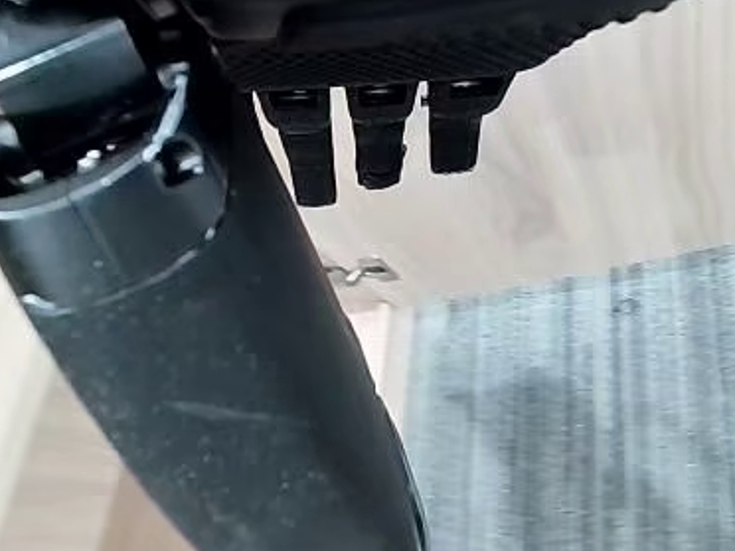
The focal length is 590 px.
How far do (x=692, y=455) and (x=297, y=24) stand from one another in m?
0.596

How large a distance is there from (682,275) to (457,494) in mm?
300

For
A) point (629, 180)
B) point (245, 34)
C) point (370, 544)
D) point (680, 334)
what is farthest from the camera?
point (680, 334)

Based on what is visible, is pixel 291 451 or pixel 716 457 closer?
pixel 291 451

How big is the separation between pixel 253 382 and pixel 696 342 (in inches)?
23.63

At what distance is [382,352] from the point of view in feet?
2.072

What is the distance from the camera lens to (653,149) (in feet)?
1.327

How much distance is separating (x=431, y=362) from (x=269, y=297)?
0.625 metres

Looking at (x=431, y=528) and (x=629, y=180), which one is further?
(x=431, y=528)

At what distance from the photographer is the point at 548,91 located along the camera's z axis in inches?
13.70

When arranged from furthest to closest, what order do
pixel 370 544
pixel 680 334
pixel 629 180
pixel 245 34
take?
pixel 680 334 > pixel 629 180 > pixel 370 544 > pixel 245 34

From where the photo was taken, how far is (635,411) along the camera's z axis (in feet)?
1.919

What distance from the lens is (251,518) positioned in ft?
0.252

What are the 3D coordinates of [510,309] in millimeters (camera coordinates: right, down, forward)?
(148, 33, 661)

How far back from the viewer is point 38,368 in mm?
299

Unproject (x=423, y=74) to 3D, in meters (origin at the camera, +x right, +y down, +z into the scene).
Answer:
(0.007, -0.026, 0.076)

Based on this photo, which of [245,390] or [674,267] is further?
[674,267]

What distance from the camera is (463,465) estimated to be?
2.072 feet

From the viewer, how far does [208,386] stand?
0.210 feet

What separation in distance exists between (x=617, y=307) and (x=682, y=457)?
140 millimetres

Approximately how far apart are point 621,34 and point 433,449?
0.456m

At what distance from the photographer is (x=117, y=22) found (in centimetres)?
5.1

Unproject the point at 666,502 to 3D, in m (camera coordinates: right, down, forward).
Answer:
(0.247, 0.188, 0.553)
